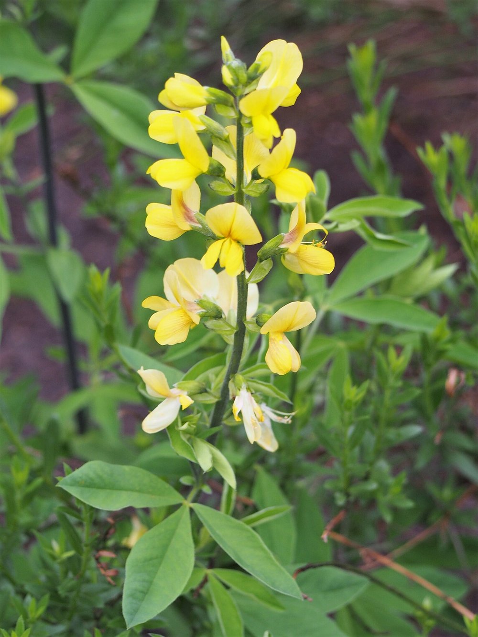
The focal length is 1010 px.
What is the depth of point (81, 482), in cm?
50.7
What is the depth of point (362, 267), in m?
0.689
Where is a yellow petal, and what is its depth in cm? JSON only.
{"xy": [191, 145], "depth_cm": 46.5}
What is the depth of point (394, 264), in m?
0.682
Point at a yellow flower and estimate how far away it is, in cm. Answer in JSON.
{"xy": [273, 88], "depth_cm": 45.6}
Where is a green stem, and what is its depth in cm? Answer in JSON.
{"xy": [242, 292], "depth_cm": 48.8}
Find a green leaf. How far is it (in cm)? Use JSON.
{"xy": [118, 487], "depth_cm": 52.1}
